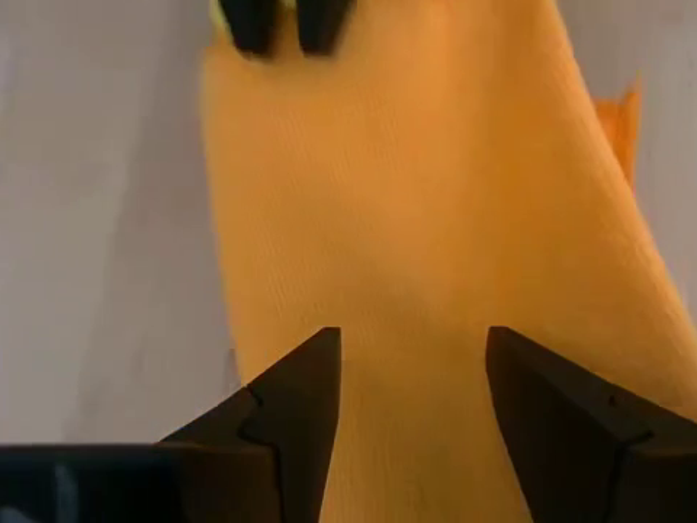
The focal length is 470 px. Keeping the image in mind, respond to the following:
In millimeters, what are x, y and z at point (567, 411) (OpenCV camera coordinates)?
(34, 23, 70)

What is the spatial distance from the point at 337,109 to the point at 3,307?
0.418 feet

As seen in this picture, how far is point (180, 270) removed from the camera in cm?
15.7

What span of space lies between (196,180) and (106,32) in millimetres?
71

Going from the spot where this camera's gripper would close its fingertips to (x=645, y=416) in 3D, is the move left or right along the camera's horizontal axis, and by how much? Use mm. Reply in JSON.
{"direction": "right", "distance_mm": 24}

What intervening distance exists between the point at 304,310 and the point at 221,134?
0.208 ft

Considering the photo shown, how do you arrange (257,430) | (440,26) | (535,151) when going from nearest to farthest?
(257,430)
(535,151)
(440,26)

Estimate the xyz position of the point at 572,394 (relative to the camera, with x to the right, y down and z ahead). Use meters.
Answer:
(0.035, 0.021, 0.070)

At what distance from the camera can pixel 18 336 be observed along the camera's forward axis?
0.158 meters

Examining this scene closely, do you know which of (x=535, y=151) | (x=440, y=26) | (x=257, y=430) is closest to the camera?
(x=257, y=430)

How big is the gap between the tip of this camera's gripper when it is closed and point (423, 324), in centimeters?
2.5

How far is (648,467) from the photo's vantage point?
5.2cm

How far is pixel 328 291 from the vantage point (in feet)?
0.455

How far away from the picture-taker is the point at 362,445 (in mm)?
130

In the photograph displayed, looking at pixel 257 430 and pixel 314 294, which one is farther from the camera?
pixel 314 294

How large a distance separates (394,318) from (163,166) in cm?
9.6

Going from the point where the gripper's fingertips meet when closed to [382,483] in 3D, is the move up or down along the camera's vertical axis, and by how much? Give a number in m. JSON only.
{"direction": "down", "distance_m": 0.042}

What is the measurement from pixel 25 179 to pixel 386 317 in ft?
0.446

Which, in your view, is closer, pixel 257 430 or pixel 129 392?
pixel 257 430

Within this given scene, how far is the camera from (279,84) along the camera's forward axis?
0.497ft

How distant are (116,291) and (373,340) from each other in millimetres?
87

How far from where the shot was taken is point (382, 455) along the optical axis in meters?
0.129

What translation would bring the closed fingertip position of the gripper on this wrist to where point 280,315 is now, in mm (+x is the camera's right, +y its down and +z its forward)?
(-37, -3, 31)

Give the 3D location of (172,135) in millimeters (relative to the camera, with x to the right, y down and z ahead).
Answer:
(-61, -43, 167)

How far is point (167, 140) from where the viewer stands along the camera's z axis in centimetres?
16.7

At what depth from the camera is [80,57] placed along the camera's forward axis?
17.8cm
